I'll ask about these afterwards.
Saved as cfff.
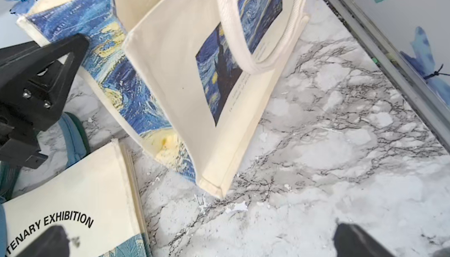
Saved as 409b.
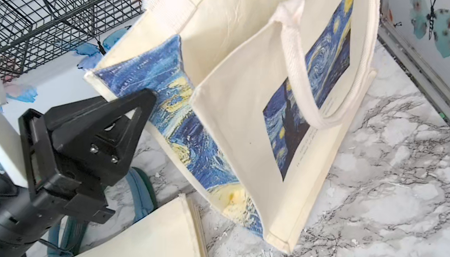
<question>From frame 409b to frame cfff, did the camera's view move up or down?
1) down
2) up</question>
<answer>1</answer>
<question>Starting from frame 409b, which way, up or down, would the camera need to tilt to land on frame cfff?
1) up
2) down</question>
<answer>2</answer>
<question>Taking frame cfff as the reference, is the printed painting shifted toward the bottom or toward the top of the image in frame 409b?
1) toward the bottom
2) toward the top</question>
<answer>1</answer>
